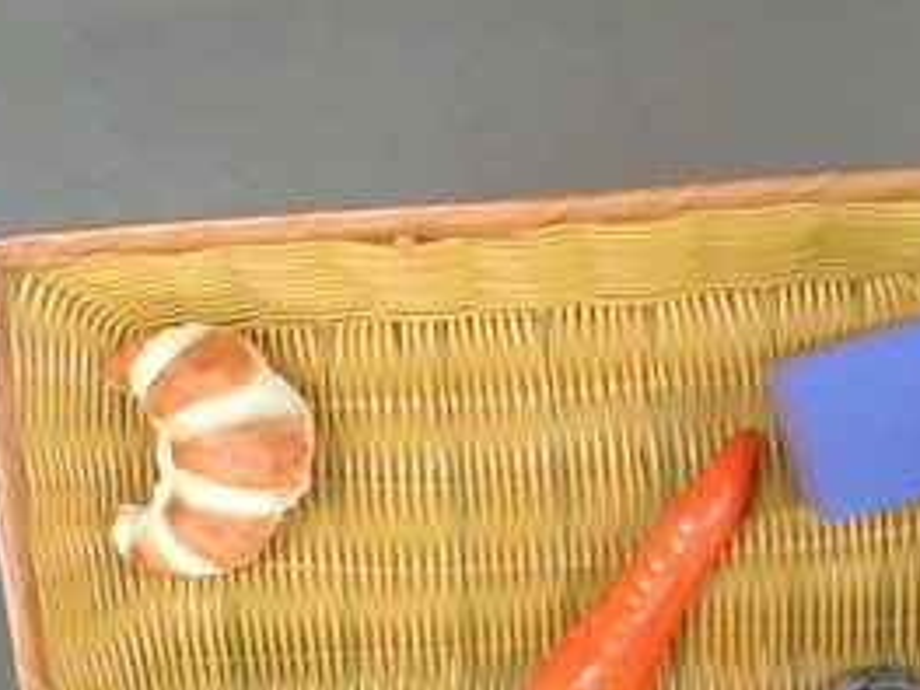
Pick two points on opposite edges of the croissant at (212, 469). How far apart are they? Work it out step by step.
True size ≈ 9.4 cm
Edge pixels: (207, 326), (217, 571)
Apparent size = √((217 − 207)² + (571 − 326)²) = 245 px
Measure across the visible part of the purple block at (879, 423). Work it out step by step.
True size ≈ 6.2 cm
Edge pixels: (851, 339), (905, 502)
Apparent size = √((905 − 851)² + (502 − 339)²) = 172 px
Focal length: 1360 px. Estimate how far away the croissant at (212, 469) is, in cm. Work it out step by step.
Depth = focal length × true size ÷ apparent size = 1360 × 9.4 ÷ 245 = 52.2 cm
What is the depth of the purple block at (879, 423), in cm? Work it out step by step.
Depth = focal length × true size ÷ apparent size = 1360 × 6.2 ÷ 172 = 49.0 cm
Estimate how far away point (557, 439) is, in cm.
55.4
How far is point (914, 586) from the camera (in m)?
0.552
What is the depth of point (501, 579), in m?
0.560
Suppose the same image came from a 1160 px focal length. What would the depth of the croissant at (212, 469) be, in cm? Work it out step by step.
Depth = focal length × true size ÷ apparent size = 1160 × 9.4 ÷ 245 = 44.5 cm
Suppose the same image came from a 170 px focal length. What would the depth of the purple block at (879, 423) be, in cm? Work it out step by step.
Depth = focal length × true size ÷ apparent size = 170 × 6.2 ÷ 172 = 6.1 cm
